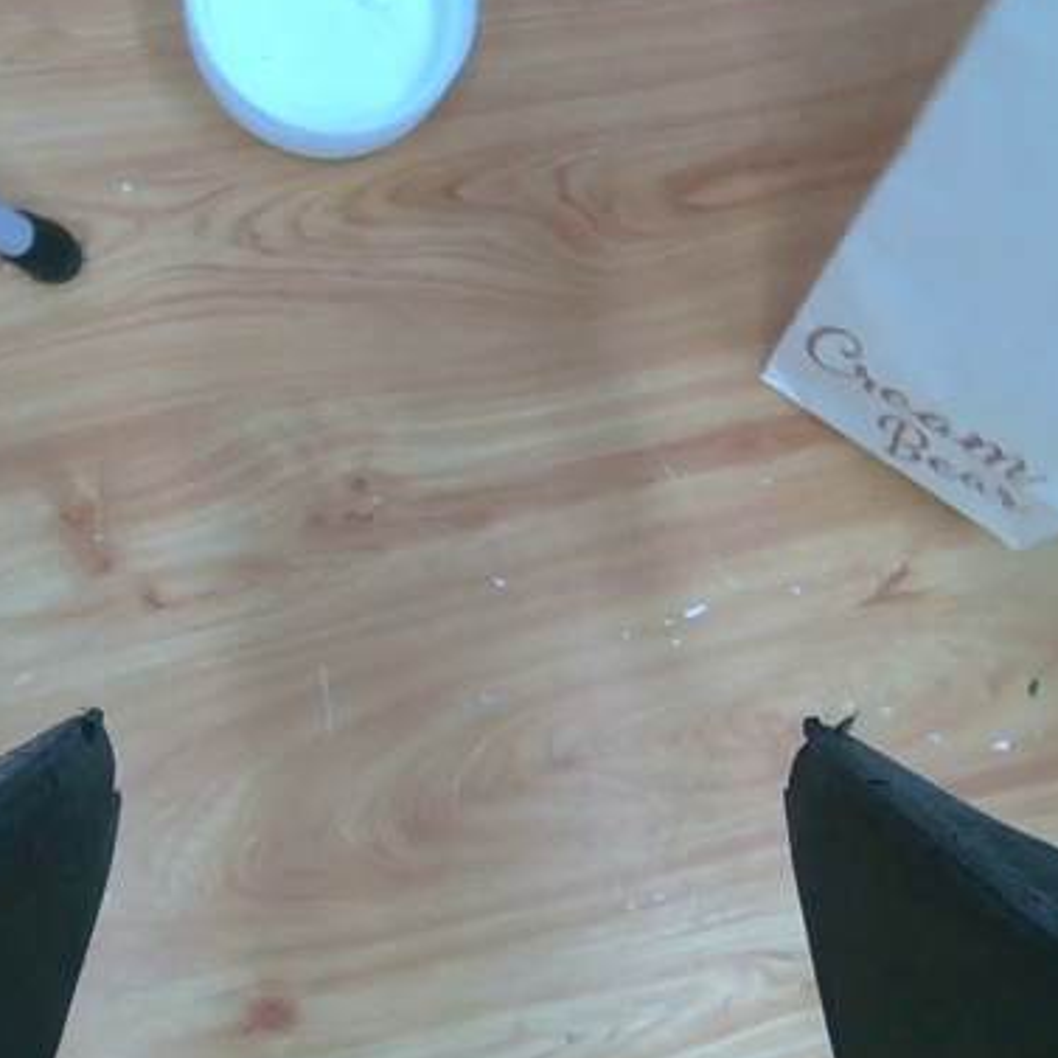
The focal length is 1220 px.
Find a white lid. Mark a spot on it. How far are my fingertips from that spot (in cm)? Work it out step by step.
Where the fingertips would meet: pixel (451, 749), depth ≈ 14.9 cm
White lid: pixel (329, 4), depth ≈ 38.5 cm
Ahead = object depth − fingertip depth = 38.5 − 14.9 = 23.6 cm
Right of the fingertips ≈ -4.1 cm
Down from the fingertips ≈ -21.0 cm
Total distance = √(ahead² + right² + down²) = √(23.6² + (-4.1)² + (-21.0)²) = 31.9 cm
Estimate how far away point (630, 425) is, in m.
0.431
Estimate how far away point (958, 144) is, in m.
0.274
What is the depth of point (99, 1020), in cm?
38.8
